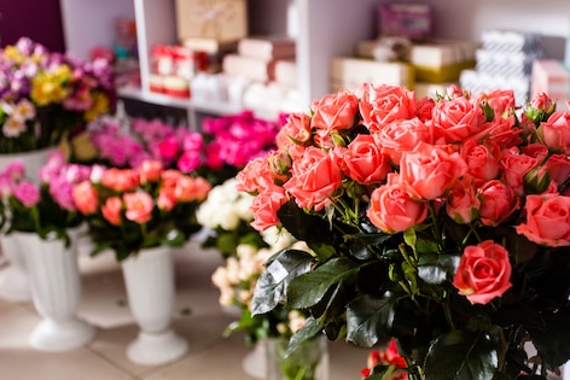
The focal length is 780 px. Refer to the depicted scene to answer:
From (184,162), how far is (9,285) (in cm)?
102

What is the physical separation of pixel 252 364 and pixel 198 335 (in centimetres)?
30

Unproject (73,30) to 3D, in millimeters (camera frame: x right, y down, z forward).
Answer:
(-1043, -785, 3846)

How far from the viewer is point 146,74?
3.48 meters

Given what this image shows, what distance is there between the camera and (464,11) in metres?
2.68

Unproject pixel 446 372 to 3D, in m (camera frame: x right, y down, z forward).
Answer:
(0.14, 0.16, 0.69)

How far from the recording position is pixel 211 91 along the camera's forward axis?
3.21 m

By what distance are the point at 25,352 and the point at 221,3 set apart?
5.03 feet

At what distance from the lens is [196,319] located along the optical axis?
2651mm

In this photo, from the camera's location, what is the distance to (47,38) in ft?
12.9

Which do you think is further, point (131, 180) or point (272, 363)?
point (131, 180)

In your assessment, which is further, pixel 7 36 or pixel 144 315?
pixel 7 36

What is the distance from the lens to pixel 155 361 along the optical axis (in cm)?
237

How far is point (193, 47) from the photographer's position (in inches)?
129

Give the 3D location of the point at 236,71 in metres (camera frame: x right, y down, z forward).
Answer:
(-0.20, -0.48, 3.15)

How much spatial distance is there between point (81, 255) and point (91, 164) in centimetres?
52

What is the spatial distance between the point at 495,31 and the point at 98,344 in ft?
5.23

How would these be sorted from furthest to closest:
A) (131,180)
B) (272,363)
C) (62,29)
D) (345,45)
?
(62,29)
(345,45)
(131,180)
(272,363)

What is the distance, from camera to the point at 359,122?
825 mm

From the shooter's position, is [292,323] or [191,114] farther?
[191,114]

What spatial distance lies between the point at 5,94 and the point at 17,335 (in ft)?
2.59

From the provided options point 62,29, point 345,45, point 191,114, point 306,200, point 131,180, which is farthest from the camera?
point 62,29

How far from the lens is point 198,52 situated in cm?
328
